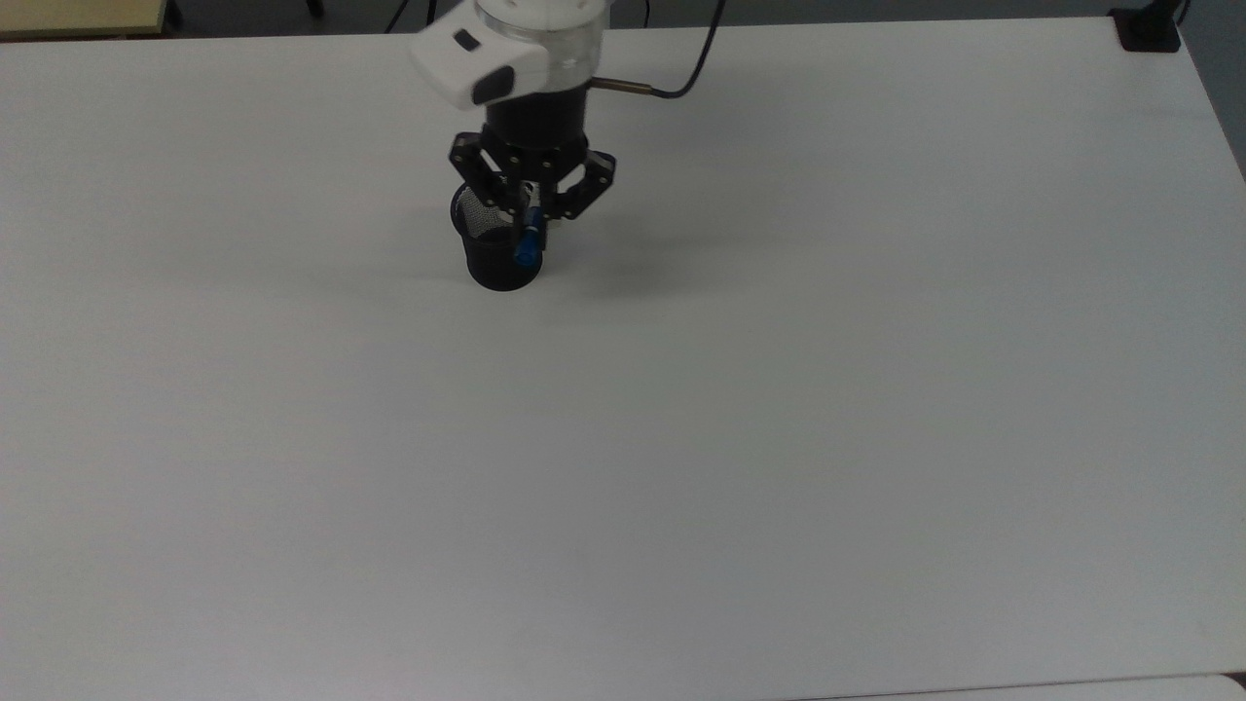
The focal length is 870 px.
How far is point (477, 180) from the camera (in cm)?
69.3
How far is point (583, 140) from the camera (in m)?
0.675
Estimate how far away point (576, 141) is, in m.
0.659
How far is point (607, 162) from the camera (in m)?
0.685
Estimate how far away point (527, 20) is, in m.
0.548
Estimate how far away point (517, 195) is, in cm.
69.5
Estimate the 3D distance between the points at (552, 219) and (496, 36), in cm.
18.8
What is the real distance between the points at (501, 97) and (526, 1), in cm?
8.3
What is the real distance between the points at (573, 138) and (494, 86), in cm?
9.5
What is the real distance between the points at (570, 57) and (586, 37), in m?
0.016
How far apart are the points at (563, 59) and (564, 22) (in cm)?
2.8
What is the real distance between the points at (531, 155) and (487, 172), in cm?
5.9
